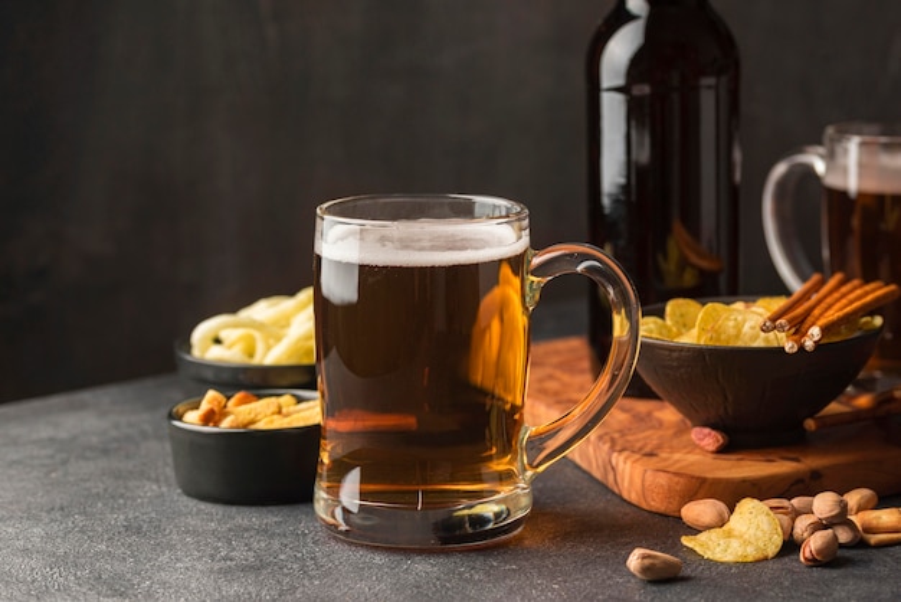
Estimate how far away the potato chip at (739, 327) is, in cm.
91.1
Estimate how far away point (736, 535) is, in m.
0.834
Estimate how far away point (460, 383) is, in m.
0.837
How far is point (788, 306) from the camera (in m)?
0.923
